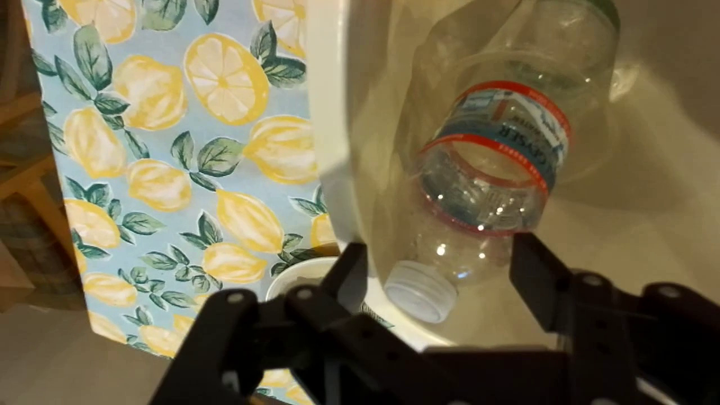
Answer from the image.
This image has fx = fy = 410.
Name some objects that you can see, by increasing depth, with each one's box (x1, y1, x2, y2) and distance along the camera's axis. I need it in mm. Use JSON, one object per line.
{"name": "clear plastic bottle", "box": [384, 0, 619, 323], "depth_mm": 182}
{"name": "wooden chair", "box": [0, 0, 75, 302], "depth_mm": 1078}

